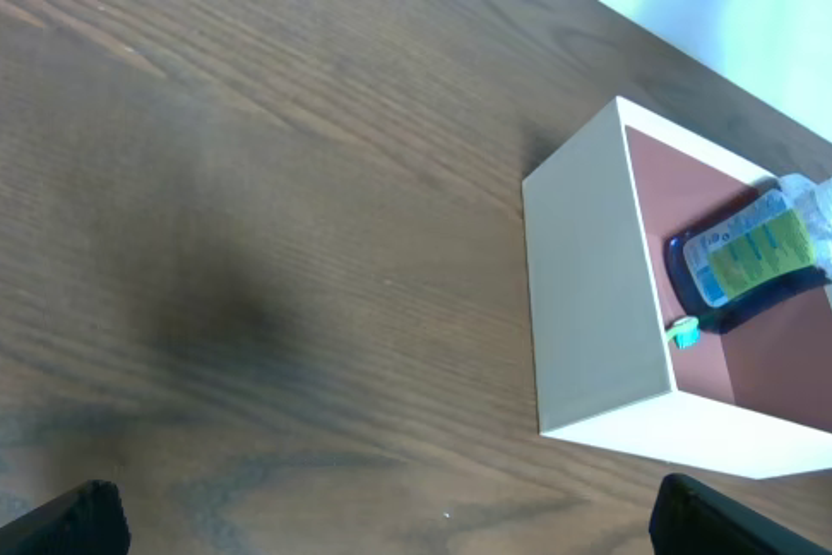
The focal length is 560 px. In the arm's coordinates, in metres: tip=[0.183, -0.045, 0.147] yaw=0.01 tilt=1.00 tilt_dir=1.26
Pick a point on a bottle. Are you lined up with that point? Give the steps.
Bottle: at (800, 240)
Where the gripper would land, going straight down: (198, 551)
Offset right in the picture ~ 0.327 m
Offset up in the picture ~ 0.184 m
Picture right, in the arm's axes = (cos(yaw), sin(yaw)) = (cos(0.01), sin(0.01)) = (1.000, 0.010)
Picture up, in the arm's axes = (-sin(yaw), cos(yaw)) = (-0.010, 1.000)
Move = offset right * picture right + offset up * picture up = 0.327 * (1.000, 0.010) + 0.184 * (-0.010, 1.000) = (0.325, 0.187) m
New position = tip + move = (0.183, -0.045) + (0.325, 0.187) = (0.508, 0.142) m
Length of the move = sqrt(0.325**2 + 0.187**2) = 0.375 m
Lined up (within 0.02 m)? 0.375 >= 0.02, so no
